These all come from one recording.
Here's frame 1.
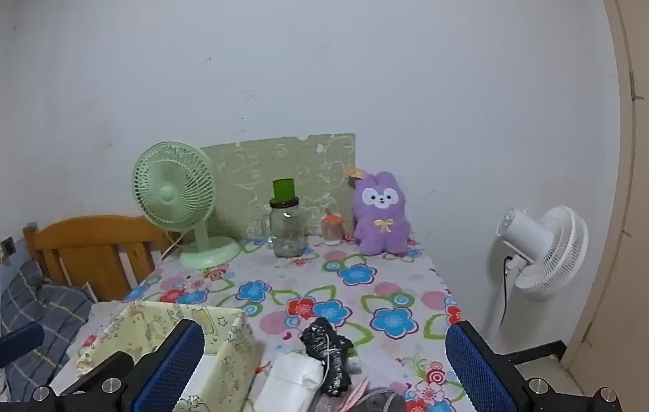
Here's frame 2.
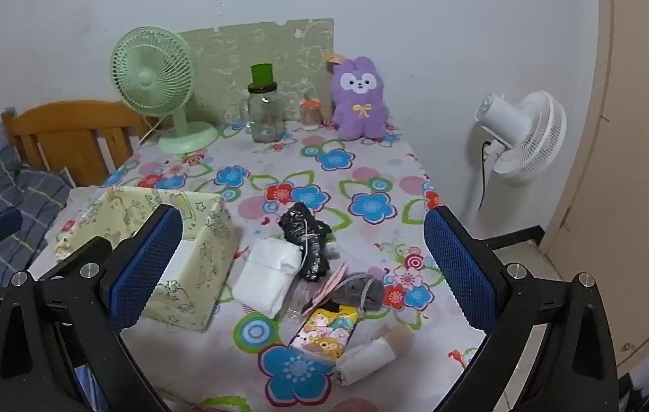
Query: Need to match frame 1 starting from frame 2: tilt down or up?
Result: up
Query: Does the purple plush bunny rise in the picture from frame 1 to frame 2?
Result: yes
